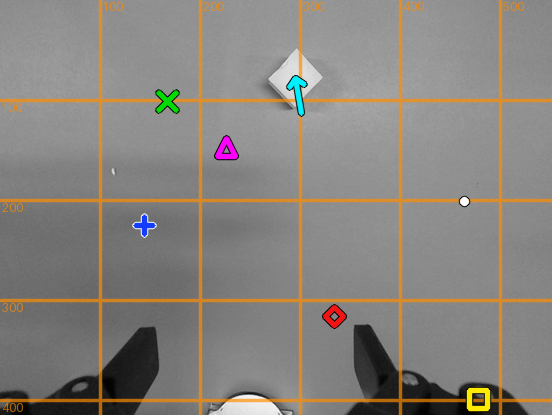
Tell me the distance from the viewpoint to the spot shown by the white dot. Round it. In camera coordinates, the spot shown by the white dot has a depth of 0.61 m.
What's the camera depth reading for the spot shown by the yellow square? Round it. The range from the camera to the spot shown by the yellow square is 0.09 m.
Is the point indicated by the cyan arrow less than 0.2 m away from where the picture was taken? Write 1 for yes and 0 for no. 0
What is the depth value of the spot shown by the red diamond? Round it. The spot shown by the red diamond is at a depth of 0.68 m.
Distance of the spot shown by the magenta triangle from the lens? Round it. The photo places the spot shown by the magenta triangle at a depth of 0.60 m.
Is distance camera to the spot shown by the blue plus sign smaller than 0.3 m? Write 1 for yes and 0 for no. 0
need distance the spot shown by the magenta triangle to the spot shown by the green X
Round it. The segment joining the spot shown by the magenta triangle and the spot shown by the green X has a length of 0.13 m.
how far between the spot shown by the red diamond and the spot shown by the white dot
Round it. From the spot shown by the red diamond to the spot shown by the white dot it is 0.33 m.
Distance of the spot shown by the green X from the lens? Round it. The photo places the spot shown by the green X at a depth of 0.59 m.
